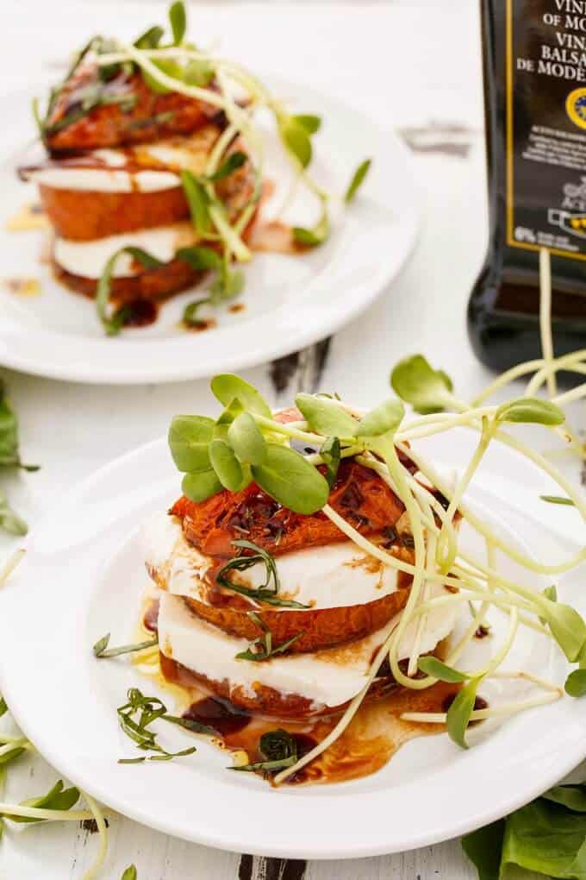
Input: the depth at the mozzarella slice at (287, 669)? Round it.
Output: 52 centimeters.
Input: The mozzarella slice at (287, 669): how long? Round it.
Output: 7 centimeters.
